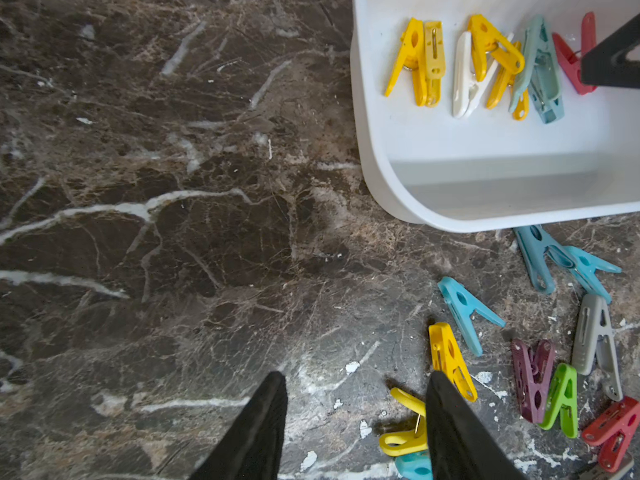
direction to move the white storage box at x=481, y=172 to reach the grey clothespin at x=595, y=330, left or right: right
direction to move the yellow clothespin at x=446, y=354 to reach the grey clothespin at x=595, y=330, left or right: right
Sliding the white storage box at x=481, y=172 over to the grey clothespin at x=595, y=330 would move it in the image in this vertical direction: down.
The answer for where the yellow clothespin at x=446, y=354 is vertically in the image relative to the white storage box at x=481, y=172 is down.
